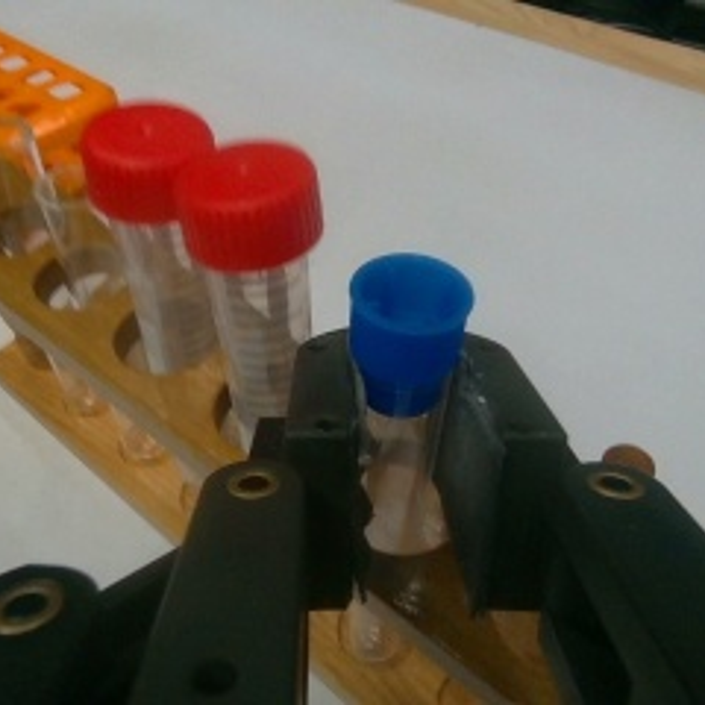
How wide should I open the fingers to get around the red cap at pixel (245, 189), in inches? about 0.8 in
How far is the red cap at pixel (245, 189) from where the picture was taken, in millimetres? about 88 mm
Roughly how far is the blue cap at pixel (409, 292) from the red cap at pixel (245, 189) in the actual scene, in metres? about 0.028 m
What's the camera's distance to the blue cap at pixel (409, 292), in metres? about 0.077 m
